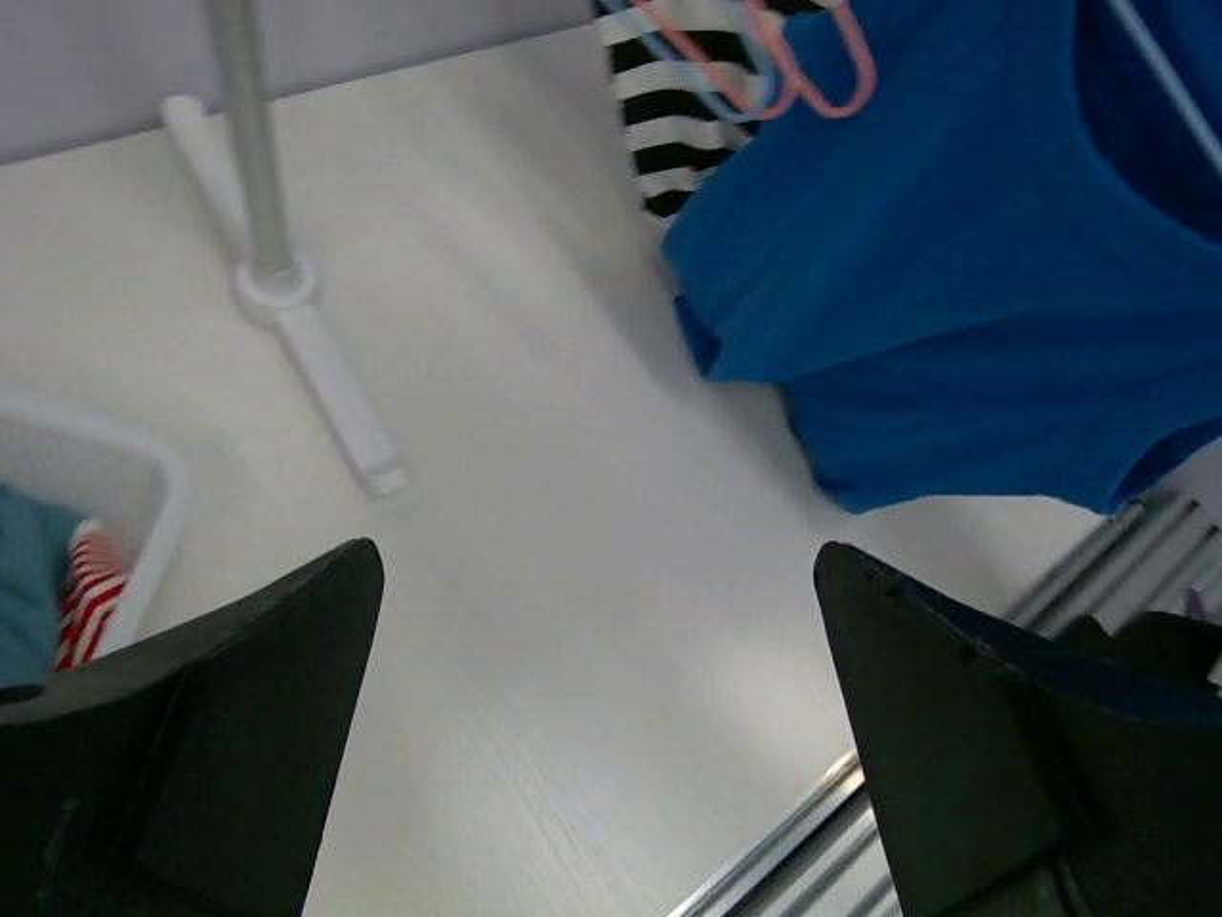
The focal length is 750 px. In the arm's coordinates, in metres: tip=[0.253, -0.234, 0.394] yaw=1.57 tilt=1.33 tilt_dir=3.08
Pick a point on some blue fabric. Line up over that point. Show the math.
Blue fabric: at (969, 272)
Where the gripper would land: (456, 743)
Offset right in the image ~ 0.229 m
Offset up in the image ~ 0.223 m
Image right, in the arm's axes = (cos(yaw), sin(yaw)) = (cos(1.57), sin(1.57)) = (0.001, 1.000)
Image up, in the arm's axes = (-sin(yaw), cos(yaw)) = (-1.000, 0.001)
Move = offset right * image right + offset up * image up = 0.229 * (0.001, 1.000) + 0.223 * (-1.000, 0.001) = (-0.223, 0.229) m
Goal = tip + move = (0.253, -0.234) + (-0.223, 0.229) = (0.030, -0.005) m
Distance to move = sqrt((-0.223)**2 + 0.229**2) = 0.320 m
Lined up to begin with (within 0.02 m)? 0.320 >= 0.02, so no
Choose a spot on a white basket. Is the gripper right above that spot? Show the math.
White basket: at (69, 457)
Where the gripper would land: (456, 743)
Offset right in the image ~ -0.236 m
Offset up in the image ~ 0.136 m
Image right, in the arm's axes = (cos(yaw), sin(yaw)) = (cos(1.57), sin(1.57)) = (0.001, 1.000)
Image up, in the arm's axes = (-sin(yaw), cos(yaw)) = (-1.000, 0.001)
Move = offset right * image right + offset up * image up = -0.236 * (0.001, 1.000) + 0.136 * (-1.000, 0.001) = (-0.136, -0.236) m
Goal = tip + move = (0.253, -0.234) + (-0.136, -0.236) = (0.117, -0.470) m
Distance to move = sqrt((-0.136)**2 + (-0.236)**2) = 0.272 m
Lined up (within 0.02 m)? 0.272 >= 0.02, so no
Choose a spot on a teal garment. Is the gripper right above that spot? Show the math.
Teal garment: at (35, 530)
Where the gripper would land: (456, 743)
Offset right in the image ~ -0.242 m
Offset up in the image ~ 0.094 m
Image right, in the arm's axes = (cos(yaw), sin(yaw)) = (cos(1.57), sin(1.57)) = (0.001, 1.000)
Image up, in the arm's axes = (-sin(yaw), cos(yaw)) = (-1.000, 0.001)
Move = offset right * image right + offset up * image up = -0.242 * (0.001, 1.000) + 0.094 * (-1.000, 0.001) = (-0.094, -0.242) m
Goal = tip + move = (0.253, -0.234) + (-0.094, -0.242) = (0.159, -0.476) m
Distance to move = sqrt((-0.094)**2 + (-0.242)**2) = 0.260 m
Lined up (within 0.02 m)? 0.260 >= 0.02, so no
